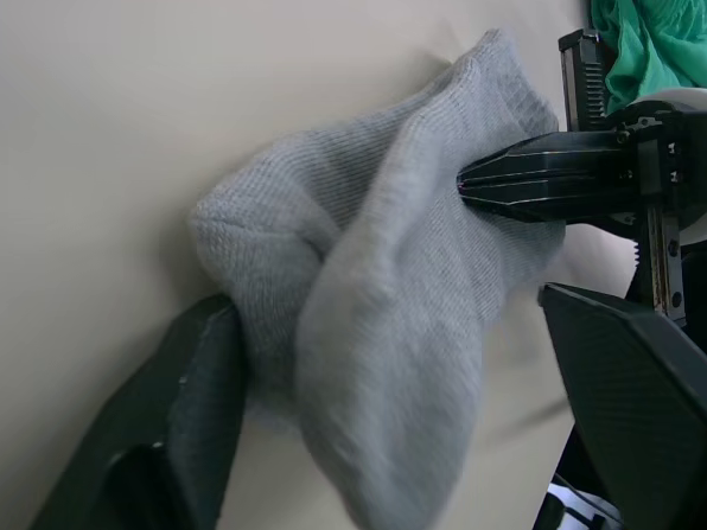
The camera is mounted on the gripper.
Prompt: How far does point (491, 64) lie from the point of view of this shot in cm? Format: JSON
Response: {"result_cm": 15.7}

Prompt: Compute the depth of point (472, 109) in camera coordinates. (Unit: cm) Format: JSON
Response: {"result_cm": 14.6}

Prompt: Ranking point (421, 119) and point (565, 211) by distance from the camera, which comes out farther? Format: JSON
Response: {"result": "point (565, 211)"}

